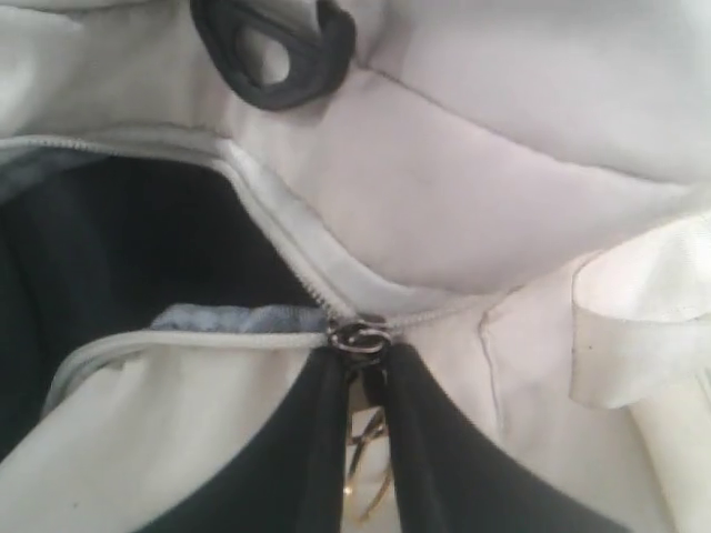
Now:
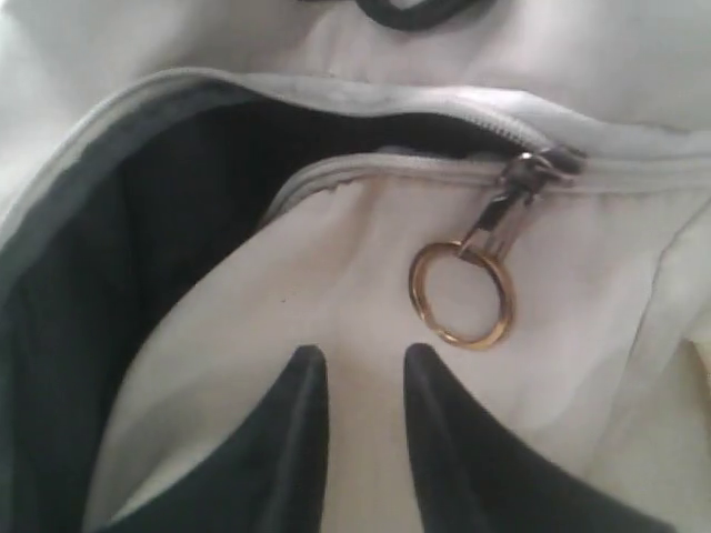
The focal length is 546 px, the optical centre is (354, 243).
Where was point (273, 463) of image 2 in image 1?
on the gripper
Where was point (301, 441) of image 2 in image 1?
on the gripper
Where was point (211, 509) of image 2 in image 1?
on the gripper
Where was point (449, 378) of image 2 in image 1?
on the gripper
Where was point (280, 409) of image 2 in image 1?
on the gripper
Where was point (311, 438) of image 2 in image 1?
on the gripper
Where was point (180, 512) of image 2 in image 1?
on the gripper
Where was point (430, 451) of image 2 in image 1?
on the gripper
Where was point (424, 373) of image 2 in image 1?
on the gripper
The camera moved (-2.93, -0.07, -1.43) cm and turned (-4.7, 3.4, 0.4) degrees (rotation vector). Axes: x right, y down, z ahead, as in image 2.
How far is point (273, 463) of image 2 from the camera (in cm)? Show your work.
Match in image 1: it moves with the camera, so can't triangulate
Depth ≈ 7.5 cm
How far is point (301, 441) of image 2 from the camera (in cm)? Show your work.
Match in image 1: it moves with the camera, so can't triangulate
Depth ≈ 8.5 cm
